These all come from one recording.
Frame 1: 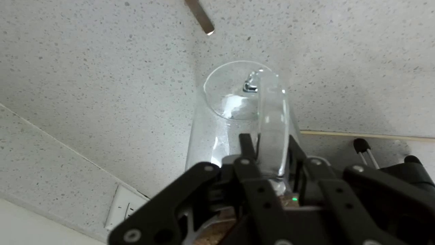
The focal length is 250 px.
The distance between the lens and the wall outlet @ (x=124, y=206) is 44.5cm.
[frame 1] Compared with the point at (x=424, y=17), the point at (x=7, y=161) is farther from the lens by 6.5cm.
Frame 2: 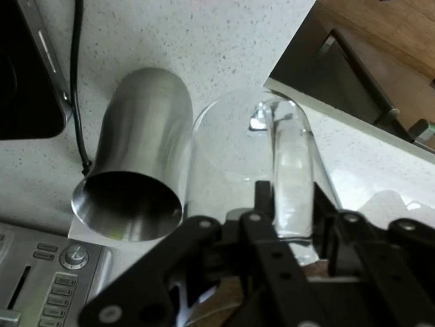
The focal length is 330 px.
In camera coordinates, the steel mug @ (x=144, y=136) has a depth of 25.6cm.
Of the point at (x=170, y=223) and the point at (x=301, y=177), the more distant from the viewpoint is the point at (x=170, y=223).
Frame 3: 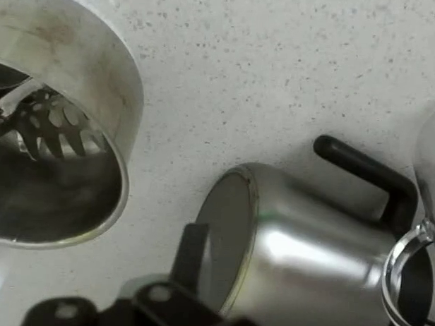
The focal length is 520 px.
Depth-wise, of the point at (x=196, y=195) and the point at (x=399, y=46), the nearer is the point at (x=399, y=46).
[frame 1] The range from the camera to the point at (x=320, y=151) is 41.1cm.
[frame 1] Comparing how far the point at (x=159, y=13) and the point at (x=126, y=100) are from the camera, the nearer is the point at (x=159, y=13).
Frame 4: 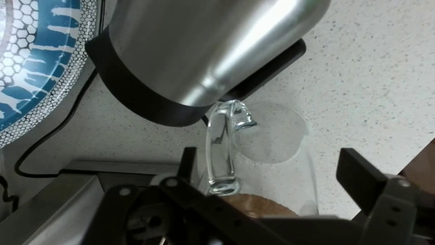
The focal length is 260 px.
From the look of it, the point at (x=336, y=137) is 33.7cm from the camera.
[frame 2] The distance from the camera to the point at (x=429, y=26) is 119.0cm.
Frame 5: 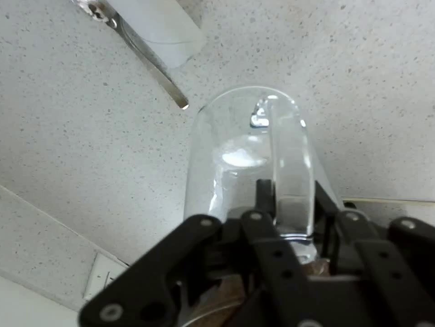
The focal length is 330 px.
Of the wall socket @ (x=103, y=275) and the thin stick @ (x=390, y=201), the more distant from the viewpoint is the wall socket.
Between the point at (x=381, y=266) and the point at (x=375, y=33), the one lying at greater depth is the point at (x=375, y=33).
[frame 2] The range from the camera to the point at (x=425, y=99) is 92.2cm.
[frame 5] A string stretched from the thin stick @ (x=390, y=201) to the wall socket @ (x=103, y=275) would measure 47.0cm.
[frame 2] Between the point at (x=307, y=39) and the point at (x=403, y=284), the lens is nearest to the point at (x=403, y=284).
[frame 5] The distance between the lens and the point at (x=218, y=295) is 12.2cm.
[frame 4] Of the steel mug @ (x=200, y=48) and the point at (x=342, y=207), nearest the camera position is the steel mug @ (x=200, y=48).
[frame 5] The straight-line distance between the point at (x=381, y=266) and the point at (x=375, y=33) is 30.4cm.
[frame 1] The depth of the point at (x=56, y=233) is 35.6cm.
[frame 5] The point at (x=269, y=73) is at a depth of 36.0cm.
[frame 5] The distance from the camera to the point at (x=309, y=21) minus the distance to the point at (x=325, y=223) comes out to 18.6cm.
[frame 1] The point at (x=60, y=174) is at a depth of 38.2cm.
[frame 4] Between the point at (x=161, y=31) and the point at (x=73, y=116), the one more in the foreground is the point at (x=161, y=31).
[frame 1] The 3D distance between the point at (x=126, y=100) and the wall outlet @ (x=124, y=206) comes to 20.6cm.
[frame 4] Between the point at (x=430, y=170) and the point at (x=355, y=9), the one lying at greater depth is the point at (x=430, y=170).
